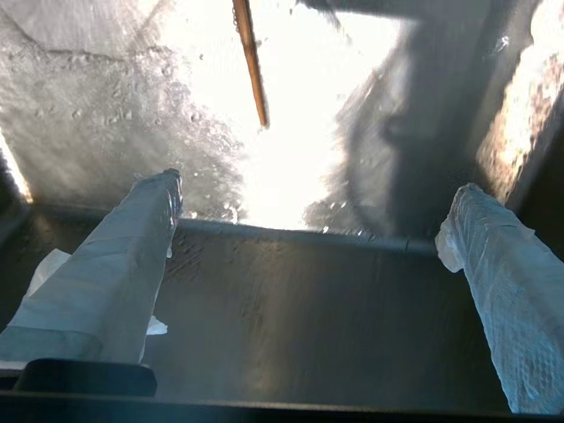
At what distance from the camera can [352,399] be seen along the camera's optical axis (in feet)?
0.837

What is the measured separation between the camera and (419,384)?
262mm

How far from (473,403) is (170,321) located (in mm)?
226

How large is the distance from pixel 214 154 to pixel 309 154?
0.273ft

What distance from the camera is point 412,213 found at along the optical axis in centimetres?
34.0

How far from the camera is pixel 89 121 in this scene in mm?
322

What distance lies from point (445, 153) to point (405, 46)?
9.2cm

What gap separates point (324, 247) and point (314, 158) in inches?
3.37

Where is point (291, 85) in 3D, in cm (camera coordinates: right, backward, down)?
(0.7, -29.1, -9.7)

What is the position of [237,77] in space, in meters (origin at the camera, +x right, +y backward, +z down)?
(-0.035, -0.292, -0.104)

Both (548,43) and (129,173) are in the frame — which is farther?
(129,173)

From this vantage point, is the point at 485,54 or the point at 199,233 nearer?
the point at 485,54

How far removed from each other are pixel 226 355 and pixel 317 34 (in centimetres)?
24.0

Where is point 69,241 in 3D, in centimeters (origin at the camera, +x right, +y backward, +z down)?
(-20.1, -35.5, 2.8)

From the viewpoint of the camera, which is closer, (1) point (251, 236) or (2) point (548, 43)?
(2) point (548, 43)

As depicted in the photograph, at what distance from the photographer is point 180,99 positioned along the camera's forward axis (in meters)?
0.305

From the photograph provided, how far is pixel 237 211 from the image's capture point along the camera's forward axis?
14.10 inches

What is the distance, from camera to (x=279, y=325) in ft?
0.967

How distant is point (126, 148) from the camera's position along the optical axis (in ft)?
1.093

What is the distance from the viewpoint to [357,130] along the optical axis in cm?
30.5

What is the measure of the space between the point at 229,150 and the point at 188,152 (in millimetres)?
36
